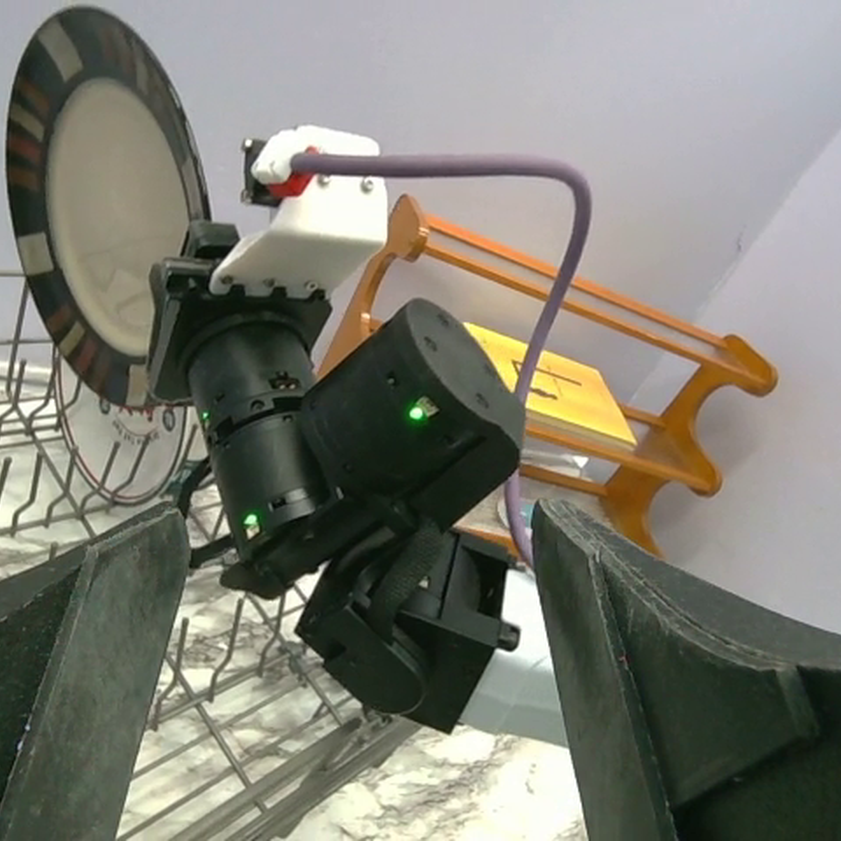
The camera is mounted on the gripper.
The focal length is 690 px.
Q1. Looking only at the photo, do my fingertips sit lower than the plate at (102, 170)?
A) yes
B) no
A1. A

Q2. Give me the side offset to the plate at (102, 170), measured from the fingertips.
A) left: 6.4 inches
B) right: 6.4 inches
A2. A

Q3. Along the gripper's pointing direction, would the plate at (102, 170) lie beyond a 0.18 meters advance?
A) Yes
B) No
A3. A

